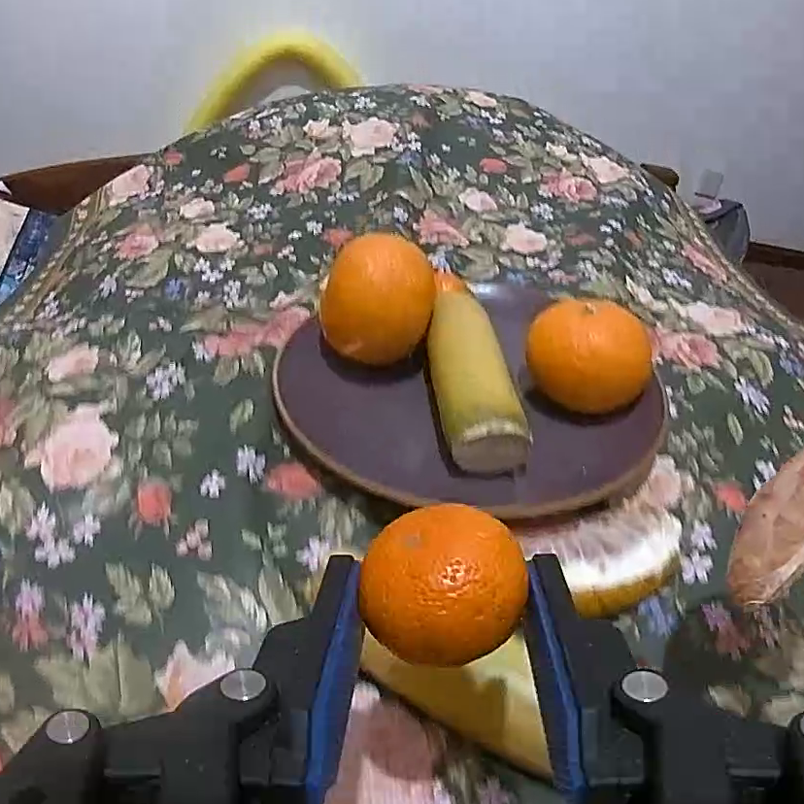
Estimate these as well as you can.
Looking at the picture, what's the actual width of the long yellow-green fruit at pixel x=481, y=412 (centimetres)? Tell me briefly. 3.4 centimeters wide.
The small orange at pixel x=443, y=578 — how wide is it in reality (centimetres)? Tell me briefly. Looks like 3.1 centimeters.
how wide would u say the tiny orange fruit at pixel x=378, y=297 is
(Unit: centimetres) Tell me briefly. roughly 5.2 centimeters
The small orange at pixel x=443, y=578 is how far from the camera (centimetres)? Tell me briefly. Approximately 10.2 centimeters.
